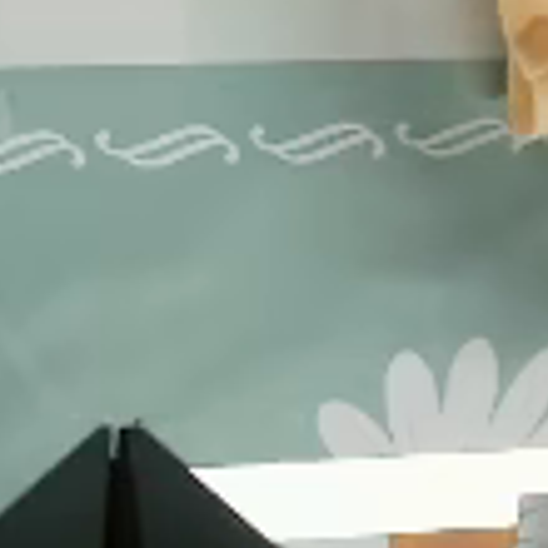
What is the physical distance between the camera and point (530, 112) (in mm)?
283

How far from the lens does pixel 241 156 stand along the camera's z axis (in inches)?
11.10

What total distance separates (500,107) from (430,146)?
0.020 metres

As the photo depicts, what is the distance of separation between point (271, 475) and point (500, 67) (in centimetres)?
12.6

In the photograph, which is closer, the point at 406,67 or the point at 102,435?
the point at 102,435

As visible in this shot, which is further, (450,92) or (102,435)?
(450,92)

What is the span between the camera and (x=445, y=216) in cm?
31.0

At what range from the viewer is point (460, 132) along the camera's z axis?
301 mm

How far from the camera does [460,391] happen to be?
33.4 centimetres

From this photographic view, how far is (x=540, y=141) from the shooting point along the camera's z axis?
0.310m

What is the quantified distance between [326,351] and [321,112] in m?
0.067

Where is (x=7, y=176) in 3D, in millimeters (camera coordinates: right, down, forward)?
(-63, -23, 264)

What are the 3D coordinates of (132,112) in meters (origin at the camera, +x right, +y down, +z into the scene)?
(-0.033, -0.038, 0.268)

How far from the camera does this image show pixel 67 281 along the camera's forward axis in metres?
0.280

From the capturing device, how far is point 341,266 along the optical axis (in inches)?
11.98

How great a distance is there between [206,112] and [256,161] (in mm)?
19

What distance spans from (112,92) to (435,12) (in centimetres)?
8.2

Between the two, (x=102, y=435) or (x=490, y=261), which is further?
(x=490, y=261)

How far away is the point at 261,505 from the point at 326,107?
0.116 m

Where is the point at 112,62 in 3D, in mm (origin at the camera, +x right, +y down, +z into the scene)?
(-37, -49, 261)

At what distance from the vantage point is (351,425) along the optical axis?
0.326 metres
